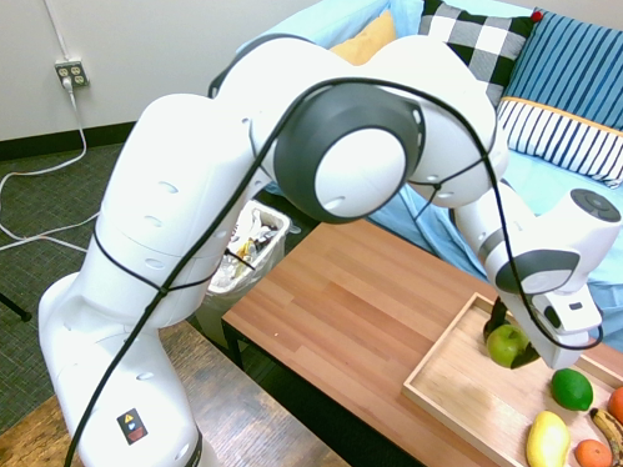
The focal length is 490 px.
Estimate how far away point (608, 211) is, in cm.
62.3
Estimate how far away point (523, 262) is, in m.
0.620
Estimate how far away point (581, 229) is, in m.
0.622
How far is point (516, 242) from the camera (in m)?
0.630
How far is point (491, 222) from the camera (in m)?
0.665
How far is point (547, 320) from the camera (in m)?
0.721
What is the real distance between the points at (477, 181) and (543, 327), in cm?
38.7
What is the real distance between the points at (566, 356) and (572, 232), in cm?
20.2
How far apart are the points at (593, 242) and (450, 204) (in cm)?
25.7
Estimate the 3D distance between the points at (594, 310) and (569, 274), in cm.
10.7
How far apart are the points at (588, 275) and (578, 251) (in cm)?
7.8
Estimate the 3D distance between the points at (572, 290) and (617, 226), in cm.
11.5
